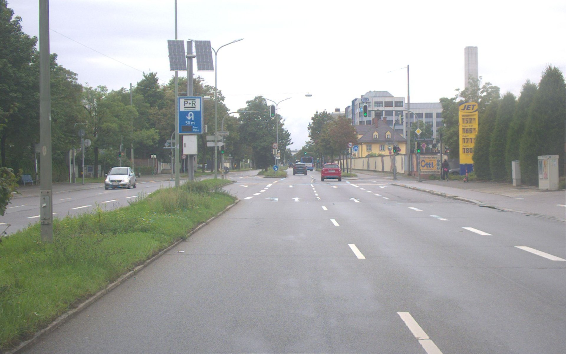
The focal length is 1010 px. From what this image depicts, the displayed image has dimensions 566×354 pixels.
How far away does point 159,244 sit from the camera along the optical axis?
15734 mm

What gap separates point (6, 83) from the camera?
64.7m

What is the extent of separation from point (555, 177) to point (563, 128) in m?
5.55

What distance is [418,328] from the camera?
9.50m

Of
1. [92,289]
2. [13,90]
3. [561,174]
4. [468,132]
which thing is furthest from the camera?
[468,132]

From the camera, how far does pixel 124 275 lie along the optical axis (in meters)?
12.5

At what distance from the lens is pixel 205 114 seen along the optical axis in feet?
131

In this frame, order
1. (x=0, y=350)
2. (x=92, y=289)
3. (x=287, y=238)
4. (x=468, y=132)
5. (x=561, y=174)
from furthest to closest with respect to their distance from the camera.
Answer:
(x=468, y=132), (x=561, y=174), (x=287, y=238), (x=92, y=289), (x=0, y=350)

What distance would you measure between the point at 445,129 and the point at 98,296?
7086cm

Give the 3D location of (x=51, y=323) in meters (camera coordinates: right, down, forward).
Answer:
(-1.99, 1.29, 8.75)

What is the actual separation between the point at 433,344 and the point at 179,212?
15919 mm

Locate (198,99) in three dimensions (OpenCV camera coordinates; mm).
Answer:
(-3265, -2885, 39899)

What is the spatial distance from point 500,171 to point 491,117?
1699cm

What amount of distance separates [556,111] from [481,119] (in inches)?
970

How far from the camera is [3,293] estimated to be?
8534 millimetres

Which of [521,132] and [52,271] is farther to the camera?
[521,132]

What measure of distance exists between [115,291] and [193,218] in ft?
37.4

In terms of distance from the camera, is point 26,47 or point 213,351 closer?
point 213,351

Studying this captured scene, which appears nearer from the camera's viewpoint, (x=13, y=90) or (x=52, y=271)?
(x=52, y=271)

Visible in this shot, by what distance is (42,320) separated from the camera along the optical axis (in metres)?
8.44

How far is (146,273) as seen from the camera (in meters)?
13.8

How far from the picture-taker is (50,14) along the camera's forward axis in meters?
14.8

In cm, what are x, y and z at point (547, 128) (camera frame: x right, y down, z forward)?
(1383, -233, 5241)
